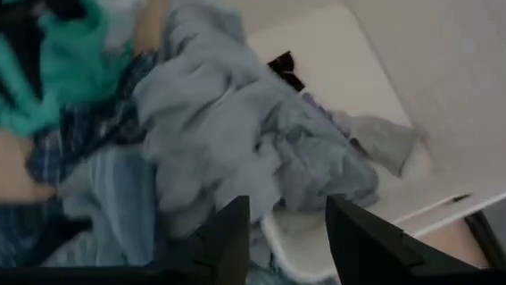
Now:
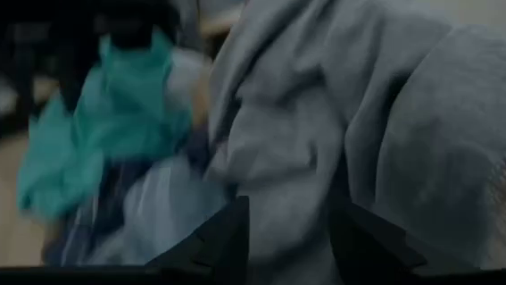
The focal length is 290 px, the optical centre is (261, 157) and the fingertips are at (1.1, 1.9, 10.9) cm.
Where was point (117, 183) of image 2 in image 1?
[74, 127]
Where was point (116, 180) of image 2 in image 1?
[73, 125]
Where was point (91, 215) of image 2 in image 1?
[58, 148]
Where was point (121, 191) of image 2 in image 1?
[79, 135]
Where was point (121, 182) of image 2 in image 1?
[77, 128]
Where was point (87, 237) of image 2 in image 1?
[59, 163]
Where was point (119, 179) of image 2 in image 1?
[75, 125]
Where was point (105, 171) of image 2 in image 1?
[62, 115]
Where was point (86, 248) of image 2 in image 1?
[60, 170]
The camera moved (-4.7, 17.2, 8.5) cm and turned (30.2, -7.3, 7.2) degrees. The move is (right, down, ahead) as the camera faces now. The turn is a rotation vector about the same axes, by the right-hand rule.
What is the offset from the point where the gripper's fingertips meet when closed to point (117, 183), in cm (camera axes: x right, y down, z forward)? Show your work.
In image 1: (74, 127)
Lens distortion: small
Without the rotation = (74, 127) rotated by (-30.2, 7.3, -7.2) degrees = (114, 308)
Disparity in y = 308 − 183 = 125 px
Pixels from centre = 308 − 157 = 151 px
Depth = (focal length × move down − pixels from centre × move ahead) / disparity = (290 × 17.2 − 151 × 8.5) / 125 = (4988 − 1283.5) / 125 = 3704.5 / 125 = 29.6 cm
Right of the camera ≈ -14.8 cm
Down from the camera ≈ 2.7 cm
From the fingertips = (right, down, depth) − fingertips = (-14.8, 2.7, 29.6) − (1.1, 1.9, 10.9) = (-15.9, 0.8, 18.7) cm
If I closed now, would that point be between the fingertips? no
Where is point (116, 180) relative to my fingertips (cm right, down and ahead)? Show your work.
In image 1: (73, 125)
Lens distortion: small
Without the rotation = (73, 125) rotated by (-30.2, 7.3, -7.2) degrees = (113, 305)
Disparity in y = 305 − 180 = 125 px
Pixels from centre = 305 − 157 = 148 px
Depth = (focal length × move down − pixels from centre × move ahead) / disparity = (290 × 17.2 − 148 × 8.5) / 125 = (4988 − 1258) / 125 = 3730 / 125 = 29.8 cm
Right of the camera = (x − centre x) × depth / focal length = (116 − 261) × 29.8 / 290 = -14.9 cm
Down from the camera = (y − centre y) × depth / focal length = (180 − 157) × 29.8 / 290 = 2.4 cm
From the fingertips = (right, down, depth) − fingertips = (-14.9, 2.4, 29.8) − (1.1, 1.9, 10.9) = (-16.0, 0.5, 18.9) cm
If I closed now, would that point be between the fingertips? no
